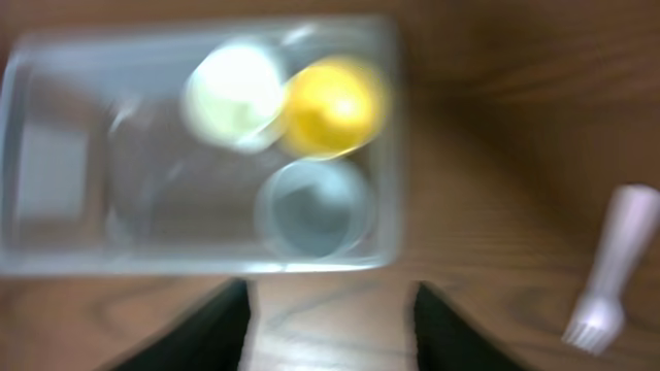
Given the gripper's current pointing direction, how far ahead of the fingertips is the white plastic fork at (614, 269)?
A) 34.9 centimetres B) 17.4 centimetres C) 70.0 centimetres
B
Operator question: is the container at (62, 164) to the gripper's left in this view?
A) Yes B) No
A
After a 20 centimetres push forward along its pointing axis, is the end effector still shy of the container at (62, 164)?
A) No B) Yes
B
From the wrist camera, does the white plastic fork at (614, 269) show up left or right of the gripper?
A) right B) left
A
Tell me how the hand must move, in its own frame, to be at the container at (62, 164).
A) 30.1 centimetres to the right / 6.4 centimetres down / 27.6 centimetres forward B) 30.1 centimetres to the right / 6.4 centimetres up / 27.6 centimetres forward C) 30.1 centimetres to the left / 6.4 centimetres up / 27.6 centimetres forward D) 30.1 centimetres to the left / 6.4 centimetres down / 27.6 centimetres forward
D
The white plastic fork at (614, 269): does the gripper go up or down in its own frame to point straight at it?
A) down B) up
A
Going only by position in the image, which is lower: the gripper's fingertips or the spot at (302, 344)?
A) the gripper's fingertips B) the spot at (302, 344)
B
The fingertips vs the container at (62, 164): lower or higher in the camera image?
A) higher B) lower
B
